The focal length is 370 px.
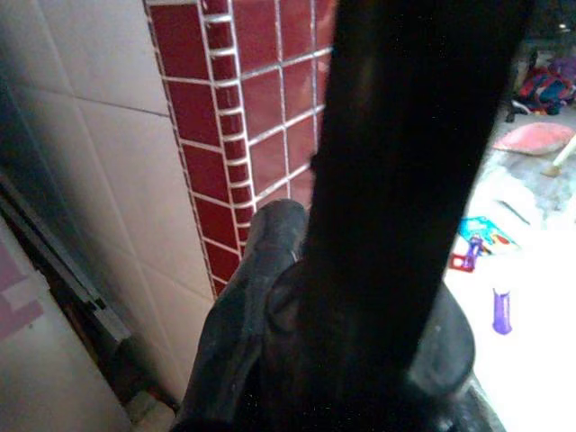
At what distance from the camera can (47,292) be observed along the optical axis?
527mm

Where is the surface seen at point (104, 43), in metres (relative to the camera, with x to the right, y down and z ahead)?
(-0.168, -0.154, 0.330)

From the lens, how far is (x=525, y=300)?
1.063 meters

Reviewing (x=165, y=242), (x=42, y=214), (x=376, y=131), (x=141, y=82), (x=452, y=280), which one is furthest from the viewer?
(x=452, y=280)

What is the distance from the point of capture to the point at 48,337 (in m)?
0.546

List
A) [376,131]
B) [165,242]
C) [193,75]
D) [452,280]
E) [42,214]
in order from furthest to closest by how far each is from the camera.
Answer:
1. [452,280]
2. [42,214]
3. [165,242]
4. [193,75]
5. [376,131]

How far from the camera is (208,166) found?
0.309 m

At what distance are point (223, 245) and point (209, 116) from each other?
0.435 ft

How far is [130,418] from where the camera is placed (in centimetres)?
79.1

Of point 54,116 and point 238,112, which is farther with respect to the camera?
point 54,116

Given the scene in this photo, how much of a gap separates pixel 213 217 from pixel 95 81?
19.0cm

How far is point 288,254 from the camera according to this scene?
0.079 m

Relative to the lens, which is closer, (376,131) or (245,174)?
(376,131)

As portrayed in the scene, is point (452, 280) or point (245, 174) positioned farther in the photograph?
point (452, 280)

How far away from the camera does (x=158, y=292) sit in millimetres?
570

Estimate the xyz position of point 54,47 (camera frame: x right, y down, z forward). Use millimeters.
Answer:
(-251, -177, 388)

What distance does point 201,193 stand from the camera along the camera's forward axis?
0.337 metres

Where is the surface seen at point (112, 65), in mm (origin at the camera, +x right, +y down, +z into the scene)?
(-166, -139, 340)

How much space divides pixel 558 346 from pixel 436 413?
3.782ft

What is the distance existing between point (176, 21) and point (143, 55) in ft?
0.235

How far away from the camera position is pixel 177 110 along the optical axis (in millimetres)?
298

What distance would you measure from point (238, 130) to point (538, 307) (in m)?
1.122

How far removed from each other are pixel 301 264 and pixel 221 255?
1.047ft
